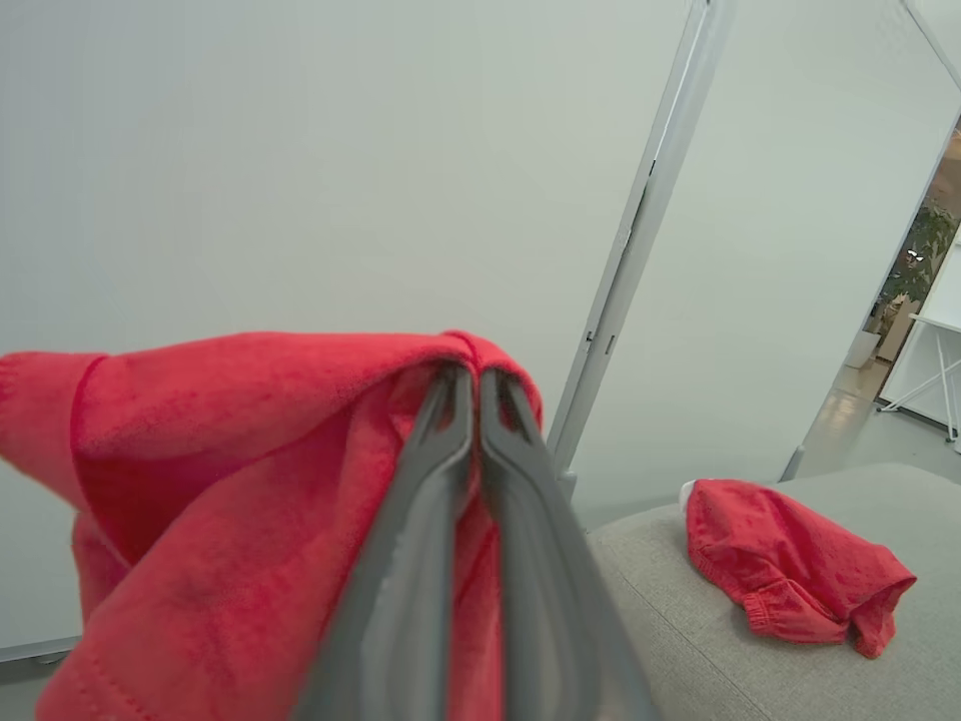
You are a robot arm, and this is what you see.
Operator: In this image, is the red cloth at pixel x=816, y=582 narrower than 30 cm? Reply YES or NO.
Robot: YES
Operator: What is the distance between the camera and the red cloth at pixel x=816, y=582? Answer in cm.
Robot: around 43 cm
